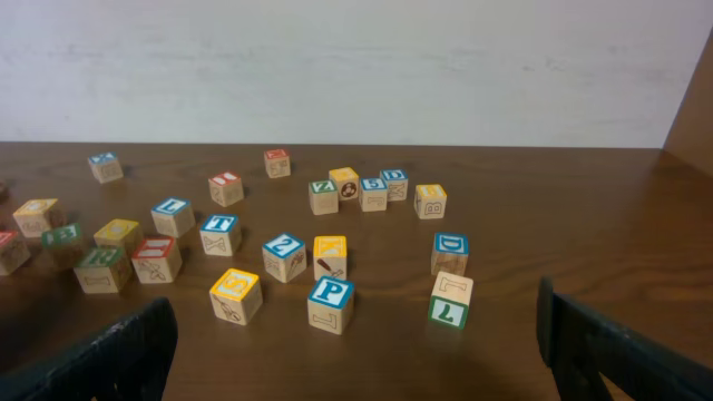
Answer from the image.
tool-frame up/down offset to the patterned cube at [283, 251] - down by 0.111 metres
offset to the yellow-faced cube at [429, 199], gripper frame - right by 0.088 metres, down by 0.107 metres, forward by 0.317 metres
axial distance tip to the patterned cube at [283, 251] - 0.211 metres
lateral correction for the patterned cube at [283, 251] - left by 0.065 metres
